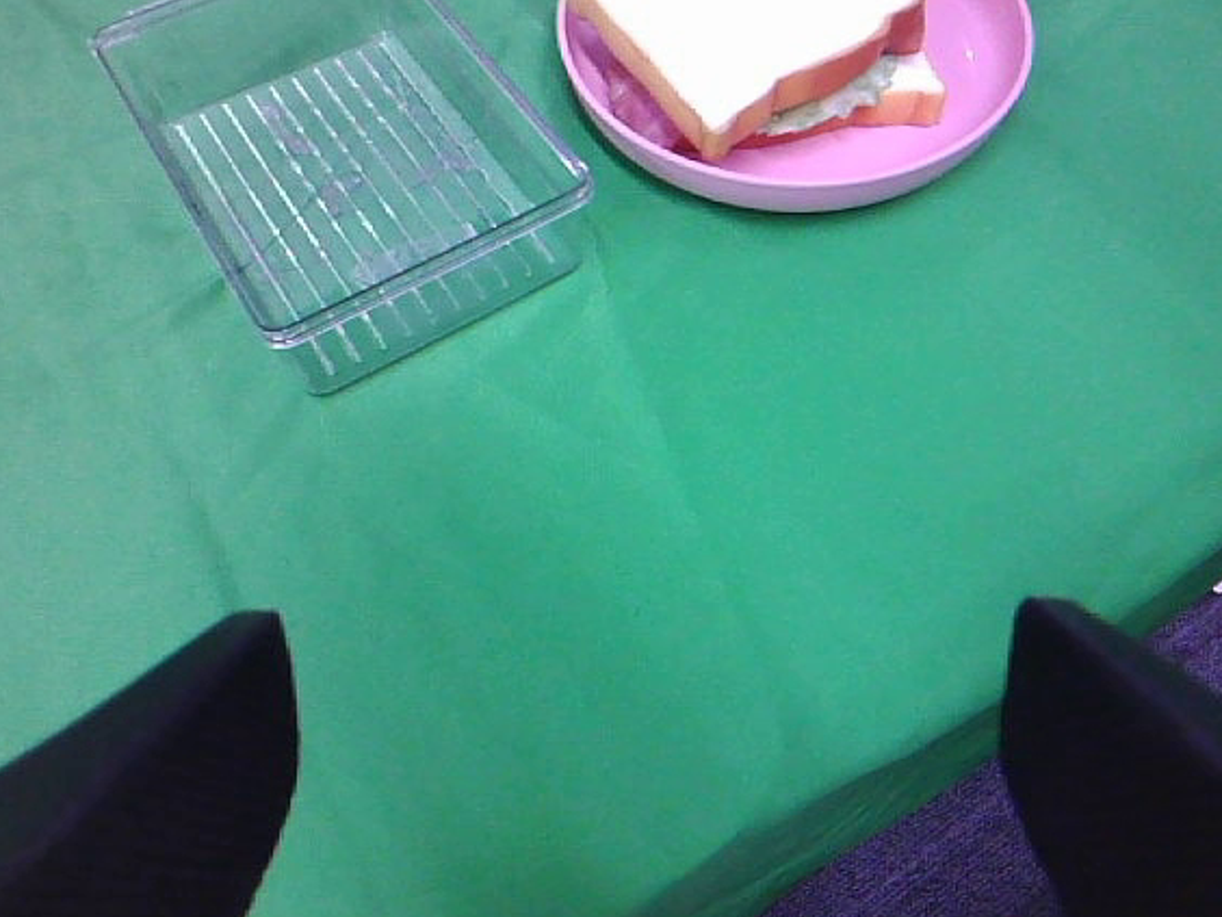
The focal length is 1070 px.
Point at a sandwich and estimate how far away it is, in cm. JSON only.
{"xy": [759, 16], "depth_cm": 46.4}
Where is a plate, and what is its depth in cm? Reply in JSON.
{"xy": [824, 163], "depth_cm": 46.6}
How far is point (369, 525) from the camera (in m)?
0.382
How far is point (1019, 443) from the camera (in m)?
0.400
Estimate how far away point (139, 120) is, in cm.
43.2
